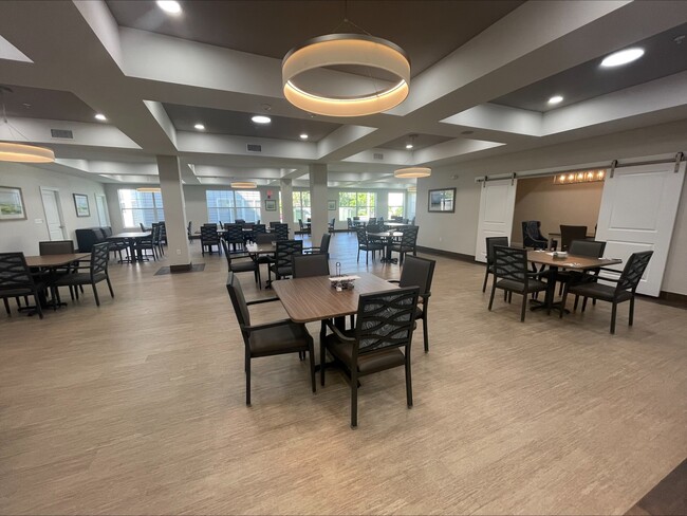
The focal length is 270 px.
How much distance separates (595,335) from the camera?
10.3 ft

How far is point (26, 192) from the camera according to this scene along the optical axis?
6.73 m

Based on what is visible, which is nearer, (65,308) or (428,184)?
(65,308)

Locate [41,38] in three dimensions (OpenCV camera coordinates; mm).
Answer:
(-2108, -1532, 1886)

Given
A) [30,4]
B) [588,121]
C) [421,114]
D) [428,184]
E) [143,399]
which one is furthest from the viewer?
[428,184]

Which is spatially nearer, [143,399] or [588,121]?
[143,399]

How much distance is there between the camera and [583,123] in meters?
4.14

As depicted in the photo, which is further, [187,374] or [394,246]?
[394,246]

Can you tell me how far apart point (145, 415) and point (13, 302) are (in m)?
4.70

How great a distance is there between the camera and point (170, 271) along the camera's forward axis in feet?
21.2

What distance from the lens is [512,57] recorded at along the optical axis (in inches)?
86.7

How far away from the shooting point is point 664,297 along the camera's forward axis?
4242 mm

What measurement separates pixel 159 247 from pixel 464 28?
1018cm

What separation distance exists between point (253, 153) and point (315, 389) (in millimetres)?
5512

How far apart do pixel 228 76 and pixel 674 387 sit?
16.0 ft

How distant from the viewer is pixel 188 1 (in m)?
2.06

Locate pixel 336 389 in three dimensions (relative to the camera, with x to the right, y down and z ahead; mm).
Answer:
(-57, 1100, 2256)

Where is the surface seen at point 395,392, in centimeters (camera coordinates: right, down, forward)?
(43, 111, 222)

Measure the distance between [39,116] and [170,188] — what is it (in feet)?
6.97

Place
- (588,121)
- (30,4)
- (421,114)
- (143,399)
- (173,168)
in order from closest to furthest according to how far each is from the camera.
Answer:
(30,4)
(143,399)
(421,114)
(588,121)
(173,168)

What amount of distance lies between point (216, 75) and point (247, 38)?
465 mm

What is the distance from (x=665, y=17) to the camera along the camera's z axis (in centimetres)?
173

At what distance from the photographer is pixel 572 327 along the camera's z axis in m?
3.35
